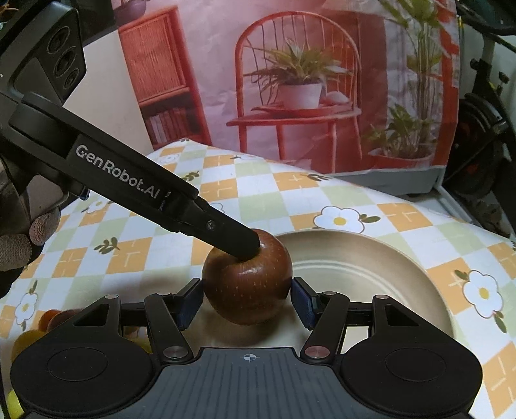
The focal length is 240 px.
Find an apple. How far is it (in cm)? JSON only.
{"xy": [247, 278], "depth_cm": 12.1}
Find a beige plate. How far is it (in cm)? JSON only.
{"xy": [381, 267], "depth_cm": 17.4}
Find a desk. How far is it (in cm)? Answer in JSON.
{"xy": [225, 190], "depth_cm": 33.6}
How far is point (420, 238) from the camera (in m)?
0.208
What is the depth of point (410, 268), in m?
0.155
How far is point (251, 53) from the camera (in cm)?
58.5
